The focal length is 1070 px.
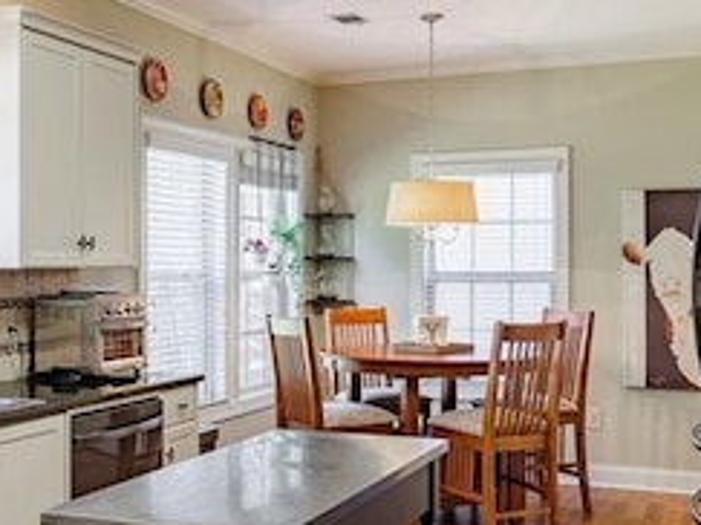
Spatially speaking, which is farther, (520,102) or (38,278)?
(520,102)

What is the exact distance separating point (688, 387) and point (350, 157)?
2.54 metres

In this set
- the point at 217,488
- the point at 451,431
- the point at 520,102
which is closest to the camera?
the point at 217,488

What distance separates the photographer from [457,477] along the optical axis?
5.37m

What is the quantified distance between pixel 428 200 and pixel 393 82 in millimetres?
1565

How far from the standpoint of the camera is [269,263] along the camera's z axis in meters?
6.45

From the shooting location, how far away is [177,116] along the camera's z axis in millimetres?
5376

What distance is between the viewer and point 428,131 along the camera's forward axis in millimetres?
6996

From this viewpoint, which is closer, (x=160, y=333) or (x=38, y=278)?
(x=38, y=278)

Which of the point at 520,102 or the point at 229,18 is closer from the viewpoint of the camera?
the point at 229,18

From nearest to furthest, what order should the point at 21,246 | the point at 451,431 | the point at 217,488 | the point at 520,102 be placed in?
the point at 217,488, the point at 21,246, the point at 451,431, the point at 520,102

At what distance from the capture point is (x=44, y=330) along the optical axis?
4111mm

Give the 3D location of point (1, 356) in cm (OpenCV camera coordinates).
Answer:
(-134, 36, 397)

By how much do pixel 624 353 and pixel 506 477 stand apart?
1447 mm

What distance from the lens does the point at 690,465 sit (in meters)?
6.44

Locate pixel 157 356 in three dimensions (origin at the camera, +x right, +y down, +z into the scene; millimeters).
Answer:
(-979, 472, 5290)

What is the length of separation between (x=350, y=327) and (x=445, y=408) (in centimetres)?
83

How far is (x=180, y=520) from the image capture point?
1946 millimetres

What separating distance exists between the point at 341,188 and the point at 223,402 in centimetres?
199

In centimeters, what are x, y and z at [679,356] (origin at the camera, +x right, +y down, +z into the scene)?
(189, 55, 643)

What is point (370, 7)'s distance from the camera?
17.3ft

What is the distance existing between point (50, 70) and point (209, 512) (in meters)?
2.36

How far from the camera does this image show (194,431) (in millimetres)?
4340
